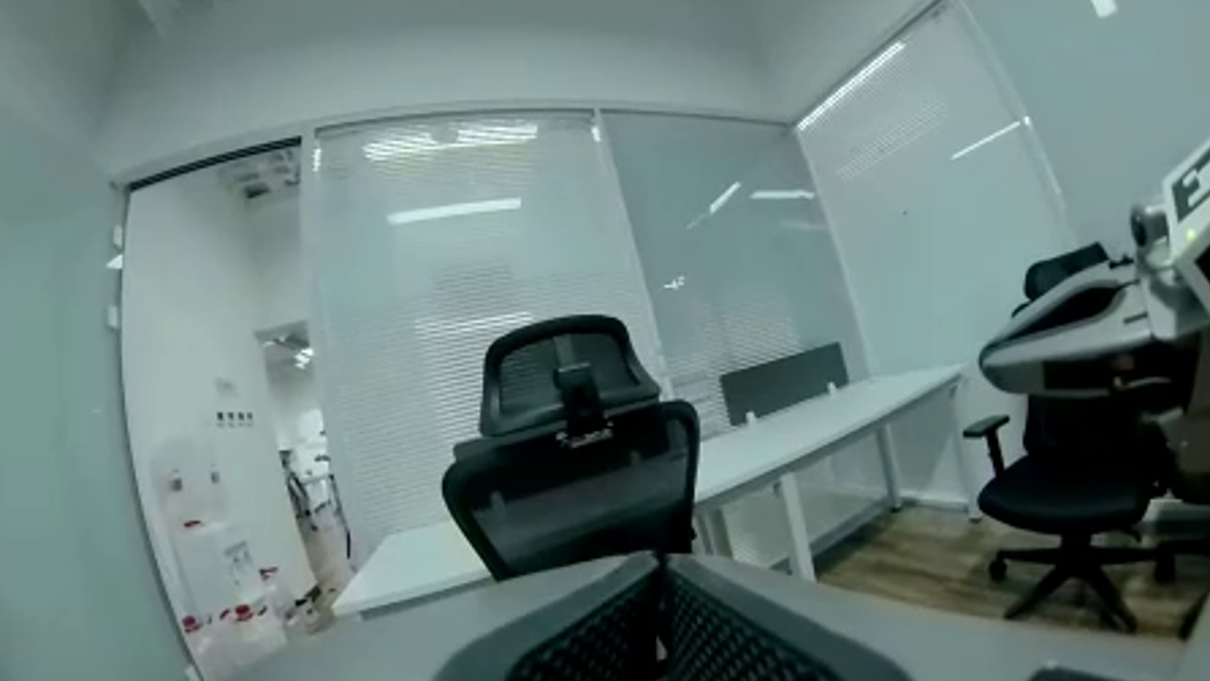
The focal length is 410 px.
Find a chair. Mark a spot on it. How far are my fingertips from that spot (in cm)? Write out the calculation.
Where the fingertips would meet: pixel (683, 542), depth ≈ 11.0 cm
Chair: pixel (579, 462), depth ≈ 75.9 cm
Forward = object depth - fingertip depth = 75.9 - 11.0 = 64.9 cm
Right of the fingertips ≈ -15.4 cm
Down from the fingertips ≈ 15.3 cm
Straight-line distance = sqrt(forward^2 + right^2 + down^2) = sqrt(64.9^2 + (-15.4)^2 + 15.3^2) = 68.4 cm
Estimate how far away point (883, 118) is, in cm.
187.4
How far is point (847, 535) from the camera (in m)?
2.10
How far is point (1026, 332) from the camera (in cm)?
19.8
